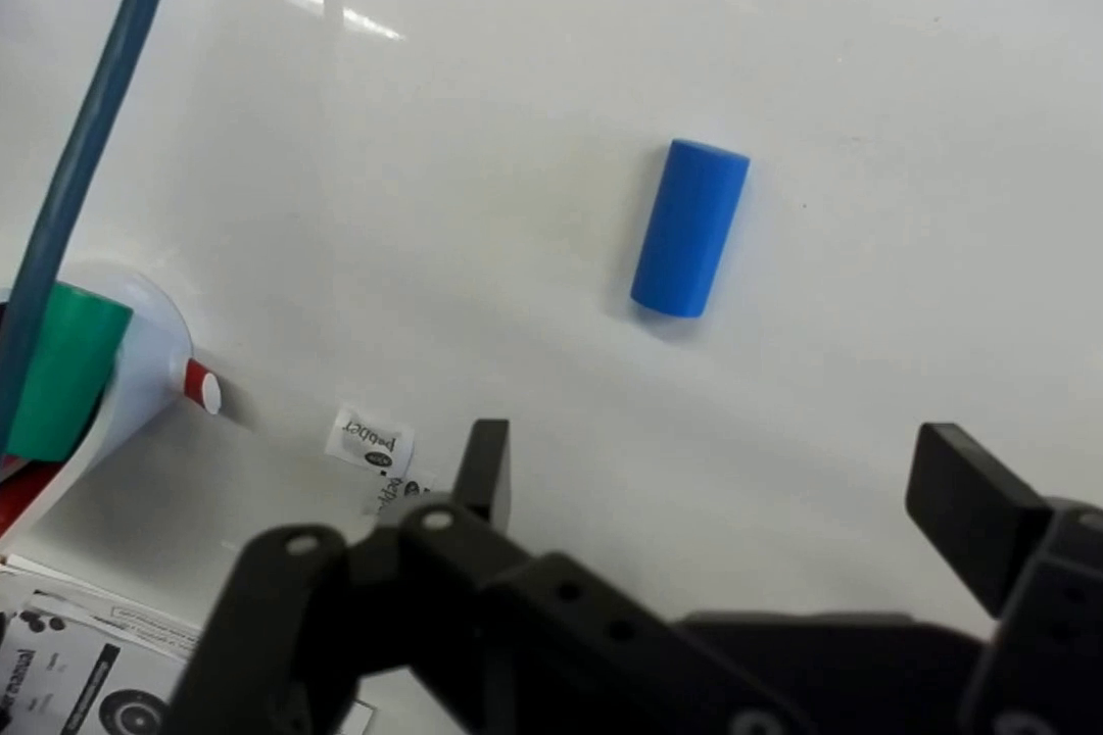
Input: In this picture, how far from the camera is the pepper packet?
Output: about 34.6 cm
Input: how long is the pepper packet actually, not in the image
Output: about 3.8 cm
